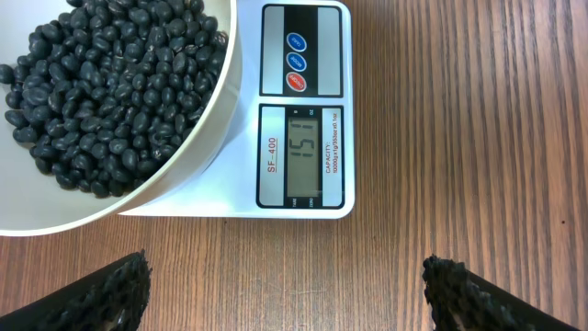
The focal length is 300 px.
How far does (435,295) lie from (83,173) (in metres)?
0.185

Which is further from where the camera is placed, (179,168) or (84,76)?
(84,76)

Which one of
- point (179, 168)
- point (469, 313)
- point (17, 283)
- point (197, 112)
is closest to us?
point (469, 313)

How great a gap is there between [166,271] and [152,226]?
0.033 metres

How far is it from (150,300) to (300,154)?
146mm

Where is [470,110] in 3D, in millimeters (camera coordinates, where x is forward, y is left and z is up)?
(207, -123, 39)

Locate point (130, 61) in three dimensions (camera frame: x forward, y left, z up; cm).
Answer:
(17.2, 9.6, 6.1)

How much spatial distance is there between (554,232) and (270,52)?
0.725 feet

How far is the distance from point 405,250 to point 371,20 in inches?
6.59

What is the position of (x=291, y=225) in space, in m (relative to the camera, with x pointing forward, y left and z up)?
(0.205, 0.002, -0.041)

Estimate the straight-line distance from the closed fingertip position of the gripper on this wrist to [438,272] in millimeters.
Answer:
47

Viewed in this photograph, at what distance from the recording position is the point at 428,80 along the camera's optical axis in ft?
0.696

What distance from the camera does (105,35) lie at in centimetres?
17.3

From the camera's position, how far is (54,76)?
171 millimetres

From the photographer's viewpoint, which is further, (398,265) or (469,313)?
(398,265)

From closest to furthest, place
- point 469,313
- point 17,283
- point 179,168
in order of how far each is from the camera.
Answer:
point 469,313 < point 179,168 < point 17,283

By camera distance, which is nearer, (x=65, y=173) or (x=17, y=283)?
(x=65, y=173)

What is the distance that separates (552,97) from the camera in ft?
0.670

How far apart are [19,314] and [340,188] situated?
15.6cm

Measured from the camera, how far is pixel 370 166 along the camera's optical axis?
0.206 m

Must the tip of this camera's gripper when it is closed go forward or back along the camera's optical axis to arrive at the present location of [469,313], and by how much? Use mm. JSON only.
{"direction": "back", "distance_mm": 17}

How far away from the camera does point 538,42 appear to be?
210 mm

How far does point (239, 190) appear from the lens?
189 millimetres

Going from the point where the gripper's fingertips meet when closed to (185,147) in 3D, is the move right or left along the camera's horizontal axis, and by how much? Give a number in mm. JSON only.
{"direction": "left", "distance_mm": 39}

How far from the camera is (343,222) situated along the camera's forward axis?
0.203 m

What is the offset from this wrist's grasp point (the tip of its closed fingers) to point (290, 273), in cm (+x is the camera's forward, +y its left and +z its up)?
(10.5, 0.2, -3.8)

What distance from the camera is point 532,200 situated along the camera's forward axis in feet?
0.642
